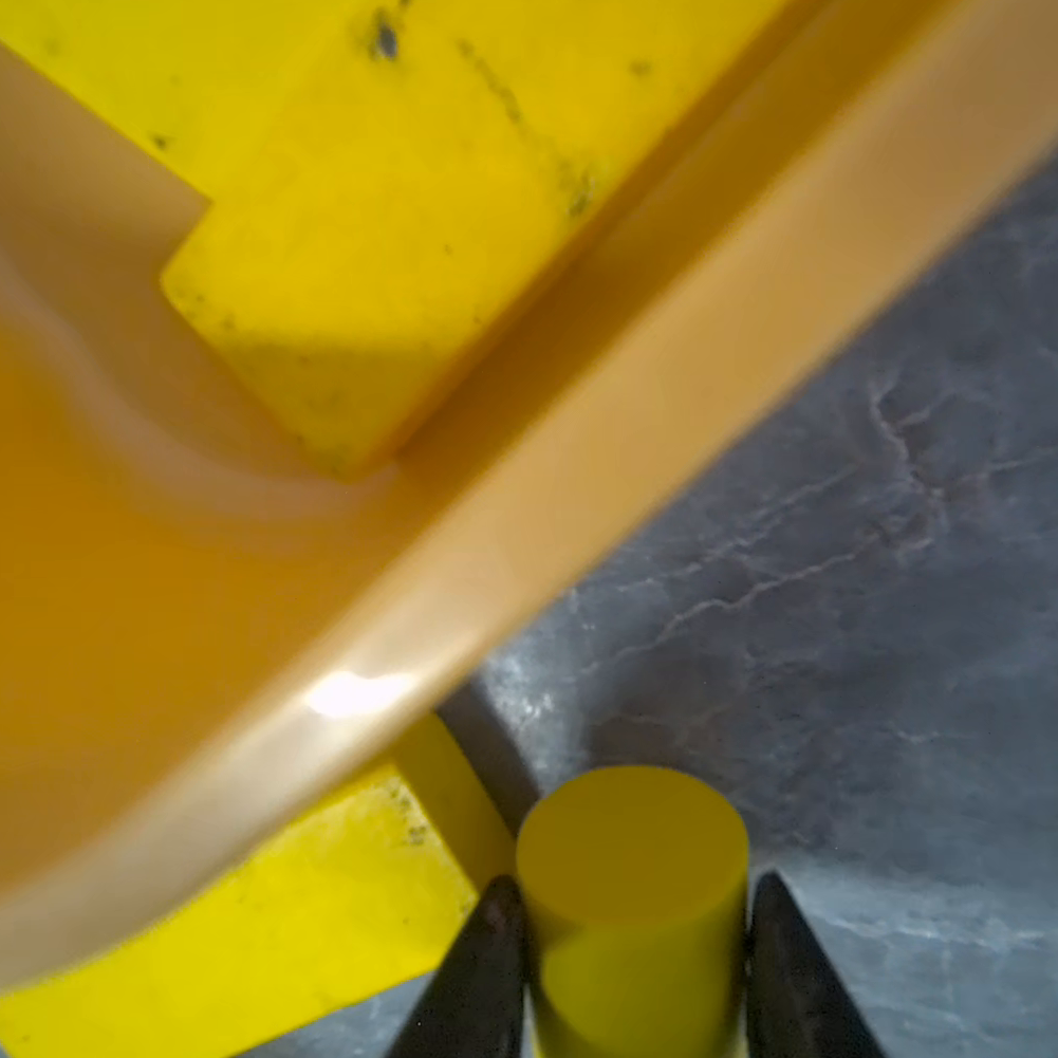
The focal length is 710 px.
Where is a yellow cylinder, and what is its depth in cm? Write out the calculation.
Pixel: (674, 903)
Opposite edges: (537, 956), (742, 956)
Apparent size = 742 - 537 = 205 px
True size ~ 2.4 cm
Distance = focal length * true size / apparent size = 710 * 2.4 / 205 = 8.3 cm
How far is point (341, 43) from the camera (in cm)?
7.2
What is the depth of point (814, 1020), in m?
0.07
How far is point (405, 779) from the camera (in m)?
0.10
